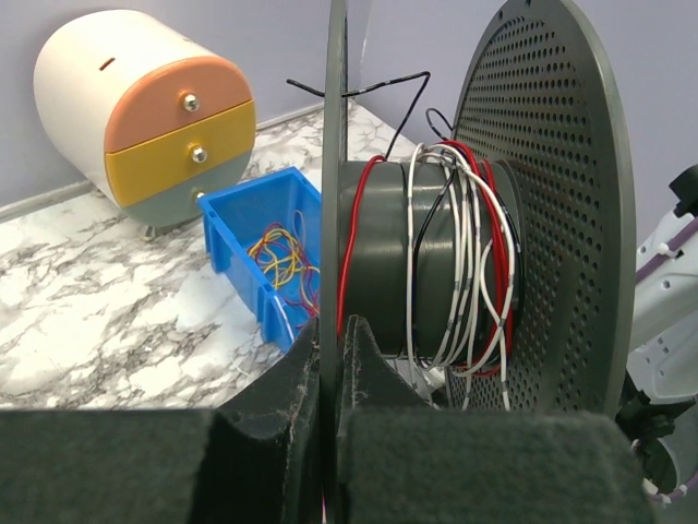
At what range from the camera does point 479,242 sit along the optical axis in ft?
0.496

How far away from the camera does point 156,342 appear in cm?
59.4

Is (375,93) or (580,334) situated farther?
(375,93)

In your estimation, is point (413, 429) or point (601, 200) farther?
point (601, 200)

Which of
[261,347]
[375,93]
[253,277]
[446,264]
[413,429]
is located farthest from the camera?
[375,93]

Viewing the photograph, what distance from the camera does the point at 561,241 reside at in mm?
128

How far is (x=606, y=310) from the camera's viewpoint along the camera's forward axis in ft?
0.348

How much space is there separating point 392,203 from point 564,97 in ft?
0.199

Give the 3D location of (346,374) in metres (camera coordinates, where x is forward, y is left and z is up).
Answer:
(0.095, 0.001, -0.023)

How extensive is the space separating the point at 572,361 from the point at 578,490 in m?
0.099

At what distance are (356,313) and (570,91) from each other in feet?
0.298

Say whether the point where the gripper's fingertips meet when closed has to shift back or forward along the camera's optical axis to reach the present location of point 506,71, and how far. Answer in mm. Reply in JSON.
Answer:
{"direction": "forward", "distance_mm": 23}

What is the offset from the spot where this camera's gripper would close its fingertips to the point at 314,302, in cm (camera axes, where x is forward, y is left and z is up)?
(51.4, 4.5, -3.7)

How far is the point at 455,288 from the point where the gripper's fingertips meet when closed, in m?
0.039

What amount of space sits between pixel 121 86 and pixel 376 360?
0.551 metres

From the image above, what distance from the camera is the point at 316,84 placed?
994mm

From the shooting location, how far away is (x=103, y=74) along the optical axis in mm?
548

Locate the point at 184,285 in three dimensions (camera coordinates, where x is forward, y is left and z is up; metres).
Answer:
(0.657, 0.226, -0.033)

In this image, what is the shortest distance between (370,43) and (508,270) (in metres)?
0.975

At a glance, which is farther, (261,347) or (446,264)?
(261,347)

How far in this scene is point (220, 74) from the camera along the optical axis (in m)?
0.607

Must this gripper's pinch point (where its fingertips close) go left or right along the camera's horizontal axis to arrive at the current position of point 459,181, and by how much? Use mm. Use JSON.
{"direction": "right", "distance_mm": 41}

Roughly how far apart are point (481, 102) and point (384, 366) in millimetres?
143

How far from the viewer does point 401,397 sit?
0.269 feet

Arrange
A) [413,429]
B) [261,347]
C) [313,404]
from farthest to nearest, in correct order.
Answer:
1. [261,347]
2. [313,404]
3. [413,429]

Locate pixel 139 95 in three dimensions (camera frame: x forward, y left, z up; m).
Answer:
(0.540, 0.238, 0.188)

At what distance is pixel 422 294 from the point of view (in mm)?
156
